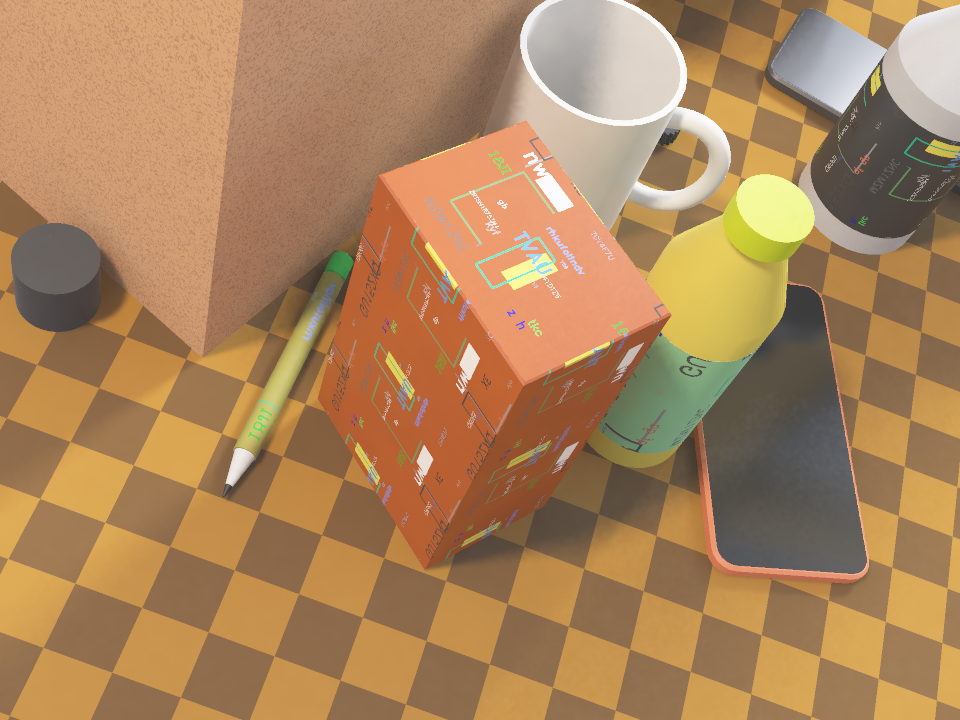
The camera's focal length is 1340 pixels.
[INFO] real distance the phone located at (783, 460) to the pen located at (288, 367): 0.229 metres.
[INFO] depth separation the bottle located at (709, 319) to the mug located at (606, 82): 0.145 metres.
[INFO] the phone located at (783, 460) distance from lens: 0.618 metres.
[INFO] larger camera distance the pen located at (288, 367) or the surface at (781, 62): The surface at (781, 62).
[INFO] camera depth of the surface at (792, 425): 0.629 metres.
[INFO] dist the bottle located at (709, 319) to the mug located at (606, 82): 0.190 metres.
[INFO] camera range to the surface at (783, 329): 0.656 metres.
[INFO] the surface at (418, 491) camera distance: 0.531 metres.
